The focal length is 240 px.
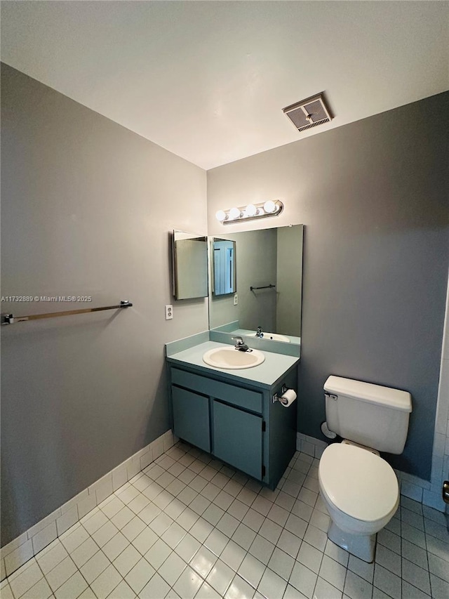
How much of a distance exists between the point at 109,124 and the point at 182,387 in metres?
1.84

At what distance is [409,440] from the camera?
1.50 metres

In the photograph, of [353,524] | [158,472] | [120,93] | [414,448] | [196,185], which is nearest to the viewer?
[353,524]

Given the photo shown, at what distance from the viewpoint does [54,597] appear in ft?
3.50

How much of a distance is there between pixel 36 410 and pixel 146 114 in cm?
176

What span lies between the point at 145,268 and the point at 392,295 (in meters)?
1.65

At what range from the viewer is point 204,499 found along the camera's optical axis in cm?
153

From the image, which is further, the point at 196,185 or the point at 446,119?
the point at 196,185

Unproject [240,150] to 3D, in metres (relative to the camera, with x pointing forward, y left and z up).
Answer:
(1.84, -0.13, 1.16)

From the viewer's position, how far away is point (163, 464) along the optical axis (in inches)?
71.9

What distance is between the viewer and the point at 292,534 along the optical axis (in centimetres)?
132

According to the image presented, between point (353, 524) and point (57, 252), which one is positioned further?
point (57, 252)

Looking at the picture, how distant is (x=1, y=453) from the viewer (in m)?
1.11

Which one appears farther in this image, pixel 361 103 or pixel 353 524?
pixel 361 103

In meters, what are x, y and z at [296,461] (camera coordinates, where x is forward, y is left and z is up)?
(1.84, -0.56, -1.26)

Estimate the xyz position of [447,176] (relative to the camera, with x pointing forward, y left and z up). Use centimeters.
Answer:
(127, -120, 66)

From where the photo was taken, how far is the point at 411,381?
4.75 ft

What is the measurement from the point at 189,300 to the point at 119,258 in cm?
71

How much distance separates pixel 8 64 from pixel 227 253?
1.60 meters

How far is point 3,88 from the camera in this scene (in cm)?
105

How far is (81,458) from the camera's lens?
1418mm

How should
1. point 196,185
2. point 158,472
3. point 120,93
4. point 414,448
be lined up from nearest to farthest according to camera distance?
point 120,93, point 414,448, point 158,472, point 196,185

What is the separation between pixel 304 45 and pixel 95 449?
2.37 m
